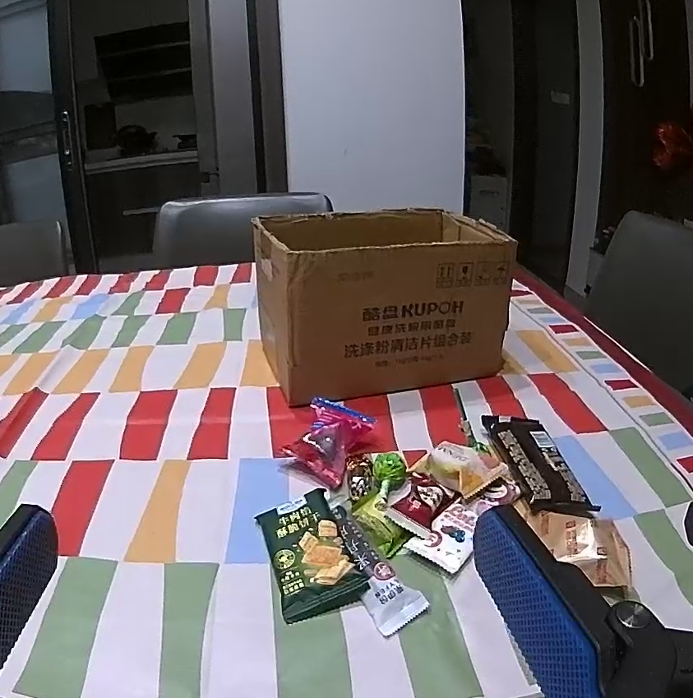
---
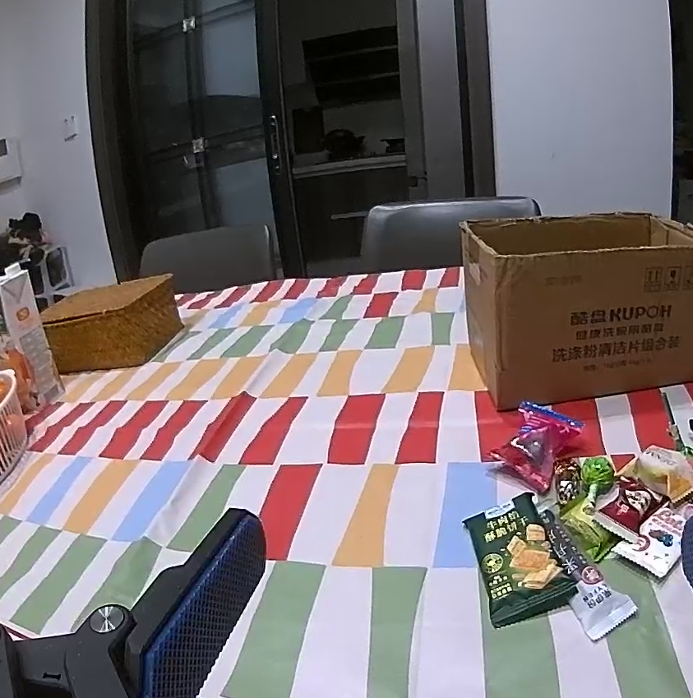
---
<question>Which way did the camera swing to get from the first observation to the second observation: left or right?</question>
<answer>left</answer>
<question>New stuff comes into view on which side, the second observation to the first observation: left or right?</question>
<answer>right</answer>
